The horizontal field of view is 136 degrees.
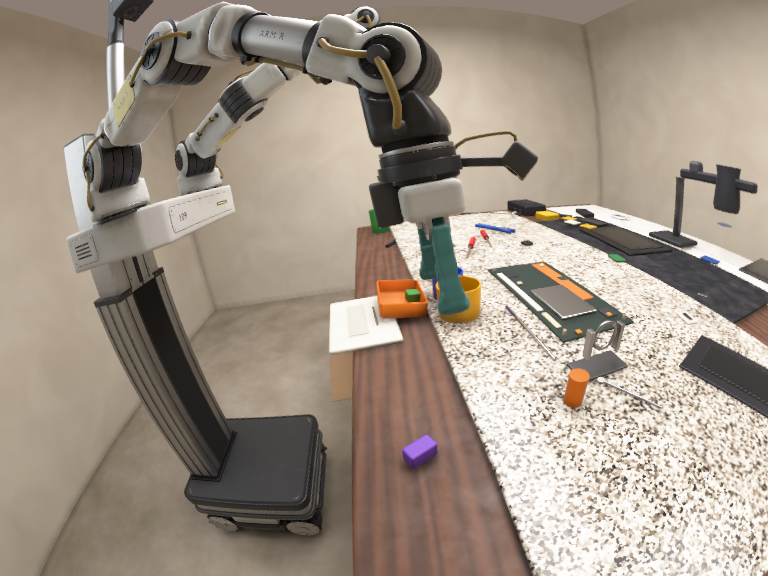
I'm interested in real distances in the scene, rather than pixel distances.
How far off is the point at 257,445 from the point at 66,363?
1167mm

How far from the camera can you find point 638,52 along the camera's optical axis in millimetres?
1537

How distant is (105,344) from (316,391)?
1298 mm

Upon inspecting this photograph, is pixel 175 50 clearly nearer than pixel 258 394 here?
Yes

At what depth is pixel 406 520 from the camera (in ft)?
0.89

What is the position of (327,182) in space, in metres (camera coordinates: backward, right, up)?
(-2.517, -0.462, 0.862)

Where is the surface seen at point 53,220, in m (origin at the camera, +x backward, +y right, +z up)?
(-1.008, -1.702, 0.348)

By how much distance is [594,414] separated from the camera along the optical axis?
13.06 inches

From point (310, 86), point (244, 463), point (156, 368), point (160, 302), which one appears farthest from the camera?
point (310, 86)

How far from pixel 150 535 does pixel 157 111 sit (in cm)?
142.8

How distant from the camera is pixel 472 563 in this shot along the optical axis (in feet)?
0.70

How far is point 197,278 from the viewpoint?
259.4cm

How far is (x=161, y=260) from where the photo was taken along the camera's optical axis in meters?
2.06

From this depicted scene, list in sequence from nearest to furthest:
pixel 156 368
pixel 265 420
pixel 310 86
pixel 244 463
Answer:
pixel 156 368
pixel 244 463
pixel 265 420
pixel 310 86

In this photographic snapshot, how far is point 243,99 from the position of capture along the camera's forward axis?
0.55m

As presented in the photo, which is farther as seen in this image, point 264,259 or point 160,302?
point 264,259

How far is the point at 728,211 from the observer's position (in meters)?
0.58

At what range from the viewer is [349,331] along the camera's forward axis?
2.084ft

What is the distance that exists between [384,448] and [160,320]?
729 mm

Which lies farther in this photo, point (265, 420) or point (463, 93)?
point (463, 93)

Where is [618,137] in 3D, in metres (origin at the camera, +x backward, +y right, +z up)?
(-2.185, 2.149, 1.379)

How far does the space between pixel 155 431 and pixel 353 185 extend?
2.26 metres

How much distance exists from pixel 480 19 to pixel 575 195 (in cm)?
187.6
